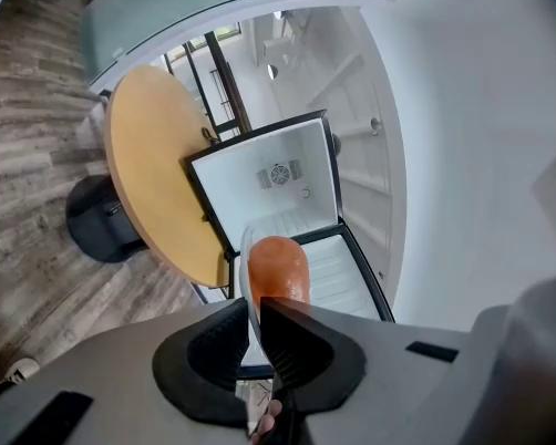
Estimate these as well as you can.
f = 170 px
Pixel (178, 245) and pixel (191, 97) differ in depth, and the closer of them is pixel (178, 245).
Along the camera's viewing axis, pixel (351, 92) is 2.682 metres out.
Straight-line distance, pixel (345, 184) to pixel (351, 92): 2.070 metres.
Taking depth into account, pixel (102, 163) and pixel (304, 184) are 1.276 metres apart.
Looking through the camera, pixel (102, 163) is about 0.705 metres away.
Between pixel (157, 113) and pixel (304, 184), the greater distance from the camera belongs to pixel (304, 184).
From the lens, pixel (345, 184) is about 4.015 metres away.
